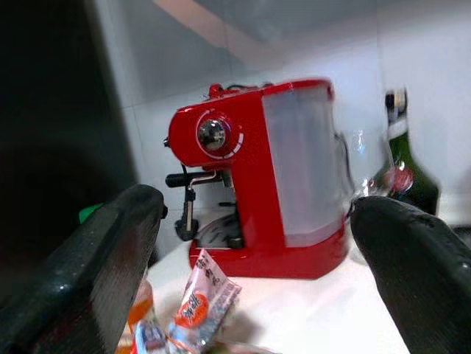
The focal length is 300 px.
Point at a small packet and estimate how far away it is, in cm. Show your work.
Location: (203, 302)
Endpoints: (183, 299), (224, 318)
Apparent span = sqrt((224 - 183)**2 + (318 - 299)**2) = 45 px
Actual span ~ 3.7 cm
Distance = focal length * actual span / apparent span = 300 * 3.7 / 45 = 24.7 cm
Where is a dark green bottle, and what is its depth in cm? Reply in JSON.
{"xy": [401, 162], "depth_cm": 42.9}
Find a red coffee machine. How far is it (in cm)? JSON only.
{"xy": [258, 178], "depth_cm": 39.6}
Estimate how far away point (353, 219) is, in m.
0.101
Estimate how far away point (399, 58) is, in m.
0.484
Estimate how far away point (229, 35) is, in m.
0.602
